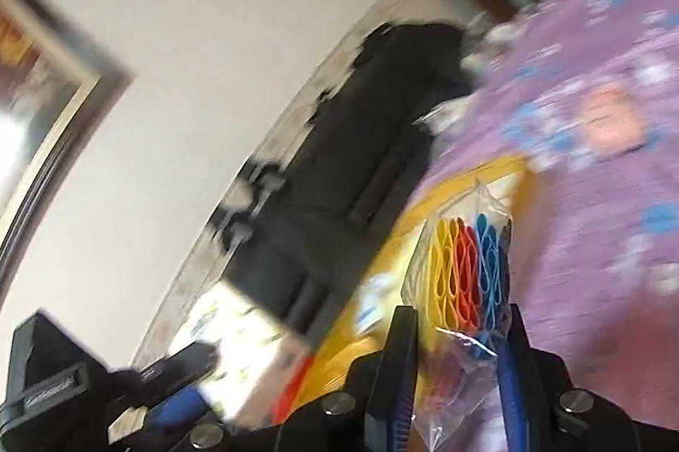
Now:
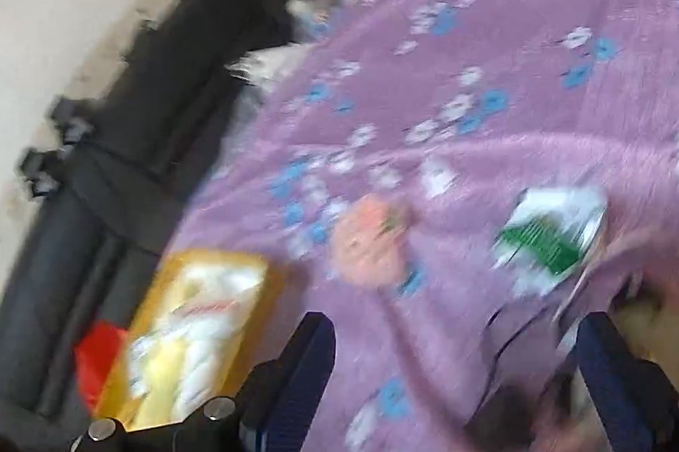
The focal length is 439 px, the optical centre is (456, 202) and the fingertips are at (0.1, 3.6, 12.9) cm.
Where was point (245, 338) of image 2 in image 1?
[514, 218]
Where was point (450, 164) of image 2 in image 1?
[659, 55]
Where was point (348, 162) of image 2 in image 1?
[574, 84]
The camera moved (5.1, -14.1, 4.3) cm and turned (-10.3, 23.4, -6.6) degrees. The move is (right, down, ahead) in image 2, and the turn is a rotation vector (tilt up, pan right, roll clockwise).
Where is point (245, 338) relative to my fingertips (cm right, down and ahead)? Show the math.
Match in image 1: (514, 218)
Lens distortion: too large to triangulate
Estimated depth ≈ 24.8 cm
Right of the camera ≈ -13.5 cm
Down from the camera ≈ 8.7 cm
From the fingertips = (right, down, depth) - fingertips = (-13.5, 8.7, 24.8) - (0.1, 3.6, 12.9) = (-13.6, 5.1, 11.9) cm
Between the fingers? no
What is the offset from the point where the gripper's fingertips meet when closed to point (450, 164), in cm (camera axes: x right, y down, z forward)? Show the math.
Match in image 1: (659, 55)
Lens distortion: too large to triangulate
Estimated depth ≈ 28.7 cm
Right of the camera = (x - centre x) * depth / focal length = (450 - 456) * 28.7 / 439 = -0.4 cm
Down from the camera = (y - centre y) * depth / focal length = (164 - 202) * 28.7 / 439 = -2.5 cm
From the fingertips = (right, down, depth) - fingertips = (-0.4, -2.5, 28.7) - (0.1, 3.6, 12.9) = (-0.5, -6.1, 15.8) cm
Between the fingers? no
